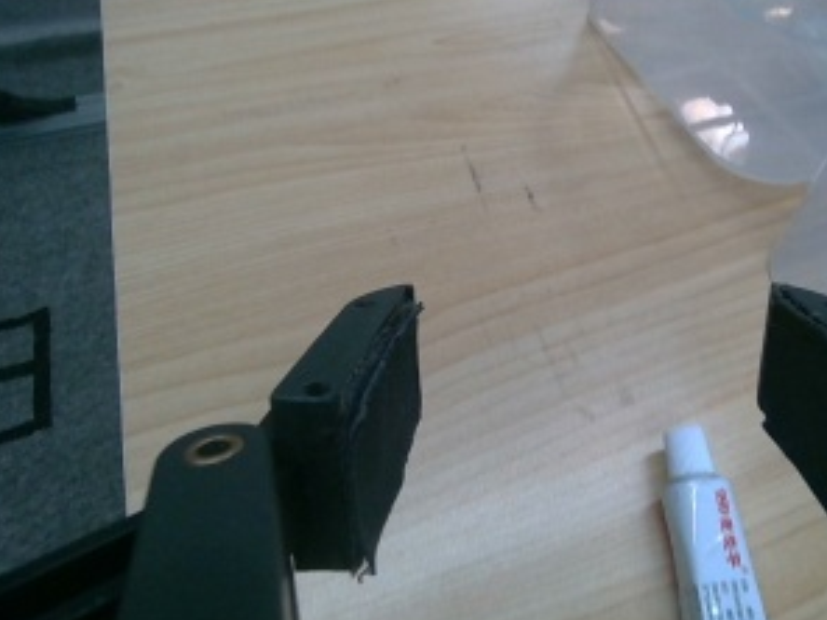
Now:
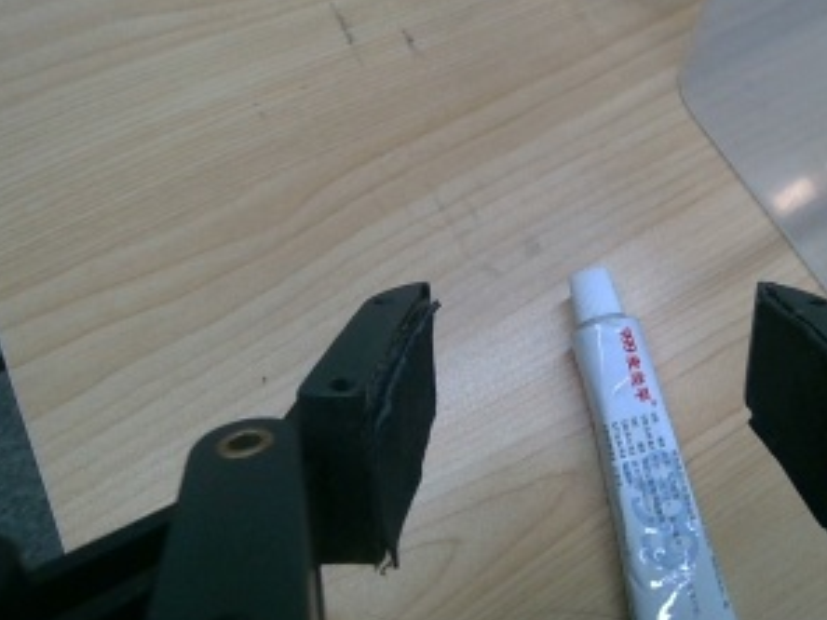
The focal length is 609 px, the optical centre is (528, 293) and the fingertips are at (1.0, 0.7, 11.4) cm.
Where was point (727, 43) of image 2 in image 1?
[823, 239]
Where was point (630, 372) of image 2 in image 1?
[722, 535]
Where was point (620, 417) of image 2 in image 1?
[710, 579]
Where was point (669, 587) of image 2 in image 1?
out of view
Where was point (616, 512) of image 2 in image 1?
out of view
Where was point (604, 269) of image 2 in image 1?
[700, 428]
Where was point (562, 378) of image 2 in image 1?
[648, 530]
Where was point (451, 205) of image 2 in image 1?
[554, 346]
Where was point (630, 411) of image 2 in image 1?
[720, 575]
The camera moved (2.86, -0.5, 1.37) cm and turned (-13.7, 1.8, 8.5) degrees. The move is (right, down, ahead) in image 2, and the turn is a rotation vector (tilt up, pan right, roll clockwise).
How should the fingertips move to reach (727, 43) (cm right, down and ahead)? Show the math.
In image 1: (823, 239)
Lens distortion: small
Without the rotation = (823, 239) rotated by (13.7, -1.8, -8.5) degrees = (794, 44)
Shift in x = 794 − 727 = 67 px
Pixels from centre = 794 − 528 = 266 px
Depth = (focal length × move right − pixels from centre × move ahead) / shift = (609 × 2.86 − 266 × 1.37) / 67 = (1741.74 − 364.42) / 67 = 1377.32 / 67 = 20.6 cm
Right of the camera ≈ 6.8 cm
Down from the camera ≈ -8.6 cm
From the fingertips = (right, down, depth) − fingertips = (6.8, -8.6, 20.6) − (1.0, 0.7, 11.4) = (5.8, -9.3, 9.2) cm
If I closed now, would that point be between the fingertips? no
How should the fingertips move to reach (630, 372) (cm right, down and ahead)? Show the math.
In image 1: (722, 535)
Lens distortion: small
Without the rotation = (722, 535) rotated by (13.7, -1.8, -8.5) degrees = (712, 350)
Shift in x = 712 − 630 = 82 px
Pixels from centre = 712 − 528 = 184 px
Depth = (focal length × move right − pixels from centre × move ahead) / shift = (609 × 2.86 − 184 × 1.37) / 82 = (1741.74 − 252.08) / 82 = 1489.66 / 82 = 18.2 cm
Right of the camera = (x − centre x) × depth / focal length = (630 − 528) × 18.2 / 609 = 3.0 cm
Down from the camera = (y − centre y) × depth / focal length = (372 − 293) × 18.2 / 609 = 2.4 cm
From the fingertips = (right, down, depth) − fingertips = (3.0, 2.4, 18.2) − (1.0, 0.7, 11.4) = (2.0, 1.7, 6.8) cm
If I closed now, would that point be between the fingertips? no
